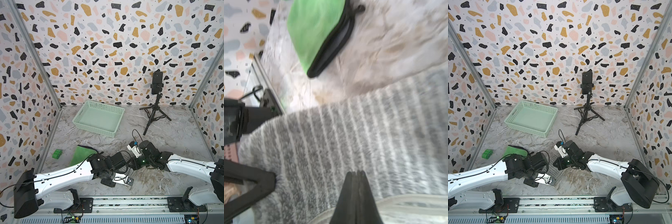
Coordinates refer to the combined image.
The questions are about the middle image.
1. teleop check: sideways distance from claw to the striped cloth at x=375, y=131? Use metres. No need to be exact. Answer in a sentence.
To be in line with the striped cloth at x=375, y=131, the fingertips should slide 0.02 metres to the right.
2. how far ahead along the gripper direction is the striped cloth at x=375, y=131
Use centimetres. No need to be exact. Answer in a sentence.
In the pointing direction, the distance still to close between the jaws and the striped cloth at x=375, y=131 is 6 centimetres.
